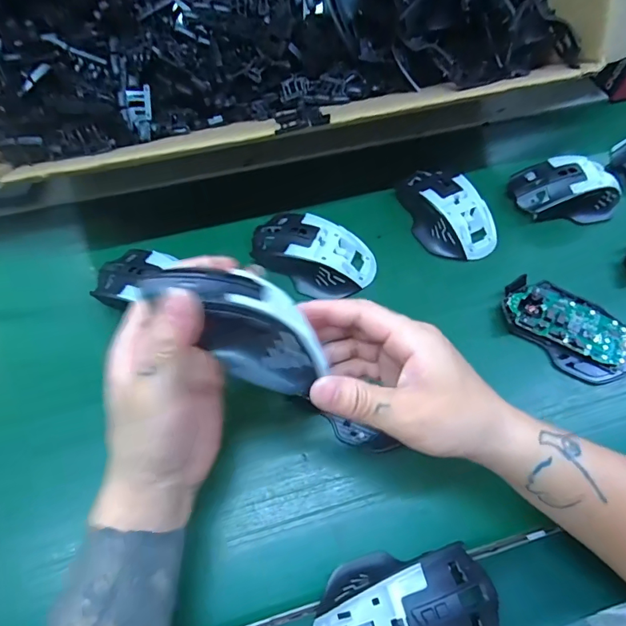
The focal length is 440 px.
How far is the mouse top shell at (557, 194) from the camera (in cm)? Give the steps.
Edges: (507, 184), (622, 192)
True size ≈ 11.5 cm
Apparent size = √((622 - 507)² + (192 - 184)²) = 115 px
Depth = focal length × true size / apparent size = 440 × 11.5 / 115 = 44.0 cm
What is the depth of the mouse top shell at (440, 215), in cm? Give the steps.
Edges: (396, 187), (494, 250)
True size ≈ 11.3 cm
Apparent size = √((494 - 396)² + (250 - 187)²) = 117 px
Depth = focal length × true size / apparent size = 440 × 11.3 / 117 = 42.5 cm
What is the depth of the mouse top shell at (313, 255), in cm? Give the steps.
Edges: (264, 223), (363, 290)
True size ≈ 10.8 cm
Apparent size = √((363 - 264)² + (290 - 223)²) = 120 px
Depth = focal length × true size / apparent size = 440 × 10.8 / 120 = 39.6 cm
